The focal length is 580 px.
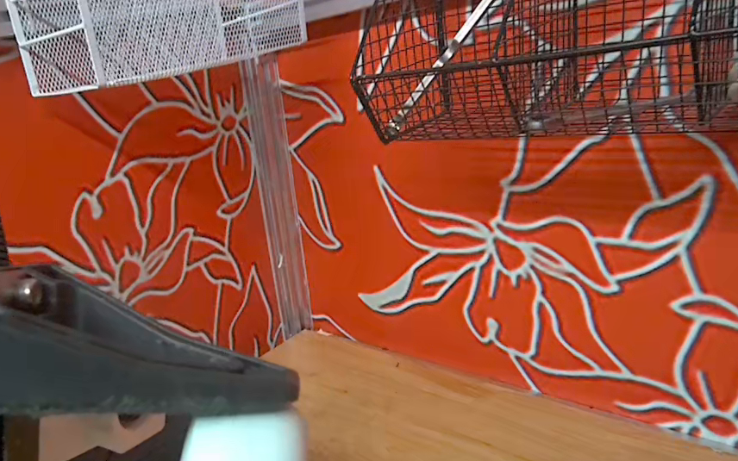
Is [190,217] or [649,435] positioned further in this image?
[190,217]

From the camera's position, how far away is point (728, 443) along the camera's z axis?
1.881 feet

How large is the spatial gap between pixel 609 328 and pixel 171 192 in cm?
49.7

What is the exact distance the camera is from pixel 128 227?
2.120 feet

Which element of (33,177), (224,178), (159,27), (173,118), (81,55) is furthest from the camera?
(224,178)

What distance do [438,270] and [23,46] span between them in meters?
0.489

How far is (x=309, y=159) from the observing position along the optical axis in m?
0.785

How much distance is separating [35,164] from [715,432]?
2.277 feet

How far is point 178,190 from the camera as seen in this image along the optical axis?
2.289ft

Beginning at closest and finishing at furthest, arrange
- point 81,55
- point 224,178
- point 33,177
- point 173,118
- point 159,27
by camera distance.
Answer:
1. point 81,55
2. point 159,27
3. point 33,177
4. point 173,118
5. point 224,178

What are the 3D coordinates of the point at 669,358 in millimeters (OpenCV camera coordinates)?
(270, 115, 588)

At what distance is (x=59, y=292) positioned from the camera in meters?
0.129

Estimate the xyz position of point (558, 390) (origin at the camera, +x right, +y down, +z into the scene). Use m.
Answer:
(0.198, 0.165, 0.659)

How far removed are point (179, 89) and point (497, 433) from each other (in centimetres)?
50.3

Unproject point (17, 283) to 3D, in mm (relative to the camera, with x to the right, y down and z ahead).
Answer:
(-82, 11, 122)

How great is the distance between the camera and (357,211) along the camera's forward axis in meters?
0.761

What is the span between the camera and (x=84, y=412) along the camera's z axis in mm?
100

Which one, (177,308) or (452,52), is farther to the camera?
(177,308)

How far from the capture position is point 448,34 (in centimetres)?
59.8

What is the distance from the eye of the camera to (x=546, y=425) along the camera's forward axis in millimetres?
590

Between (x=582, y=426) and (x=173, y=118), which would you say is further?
(x=173, y=118)

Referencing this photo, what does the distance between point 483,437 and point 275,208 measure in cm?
40.3

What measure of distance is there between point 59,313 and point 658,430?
613 millimetres
